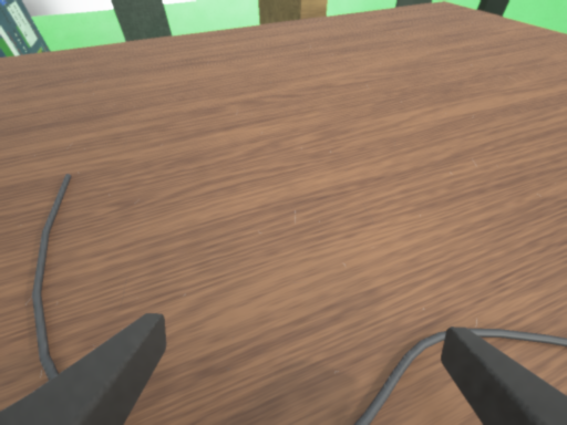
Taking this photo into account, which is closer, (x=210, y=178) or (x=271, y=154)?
(x=210, y=178)

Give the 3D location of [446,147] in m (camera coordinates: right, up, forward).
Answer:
(0.139, 0.055, 0.240)

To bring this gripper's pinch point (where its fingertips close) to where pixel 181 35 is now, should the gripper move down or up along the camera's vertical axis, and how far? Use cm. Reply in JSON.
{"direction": "up", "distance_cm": 34.6}

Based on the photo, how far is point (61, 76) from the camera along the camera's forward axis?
1.197 feet

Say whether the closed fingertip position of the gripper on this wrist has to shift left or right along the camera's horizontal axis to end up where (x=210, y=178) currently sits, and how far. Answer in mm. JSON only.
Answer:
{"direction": "left", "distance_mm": 64}

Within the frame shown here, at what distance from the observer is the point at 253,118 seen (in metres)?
0.280

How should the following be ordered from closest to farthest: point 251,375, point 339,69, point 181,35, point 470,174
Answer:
1. point 251,375
2. point 470,174
3. point 339,69
4. point 181,35

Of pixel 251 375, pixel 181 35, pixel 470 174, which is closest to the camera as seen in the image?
pixel 251 375

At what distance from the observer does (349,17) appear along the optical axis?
0.536 metres

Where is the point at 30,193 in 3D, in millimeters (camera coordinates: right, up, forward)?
(-190, 15, 212)

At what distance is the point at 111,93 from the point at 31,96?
9.1cm

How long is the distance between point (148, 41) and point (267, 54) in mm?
210

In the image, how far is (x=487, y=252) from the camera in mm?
167

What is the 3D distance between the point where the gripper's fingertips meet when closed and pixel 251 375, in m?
0.038

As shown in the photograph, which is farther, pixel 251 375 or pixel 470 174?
pixel 470 174

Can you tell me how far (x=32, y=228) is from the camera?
7.38 inches

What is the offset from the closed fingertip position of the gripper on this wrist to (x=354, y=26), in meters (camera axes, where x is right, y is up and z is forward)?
(0.117, 0.375, 0.388)

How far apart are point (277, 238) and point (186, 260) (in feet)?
0.184

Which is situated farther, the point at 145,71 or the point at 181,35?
the point at 181,35

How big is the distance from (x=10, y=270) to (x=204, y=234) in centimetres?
11.2

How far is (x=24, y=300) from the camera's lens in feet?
0.499

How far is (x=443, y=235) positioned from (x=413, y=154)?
8.6 centimetres

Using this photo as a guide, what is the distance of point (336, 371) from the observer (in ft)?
0.412

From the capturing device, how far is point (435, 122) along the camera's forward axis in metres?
0.269

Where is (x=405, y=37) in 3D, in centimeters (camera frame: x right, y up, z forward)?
(19.4, 27.8, 44.7)

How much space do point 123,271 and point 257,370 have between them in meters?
0.096

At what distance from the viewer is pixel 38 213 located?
0.197 m
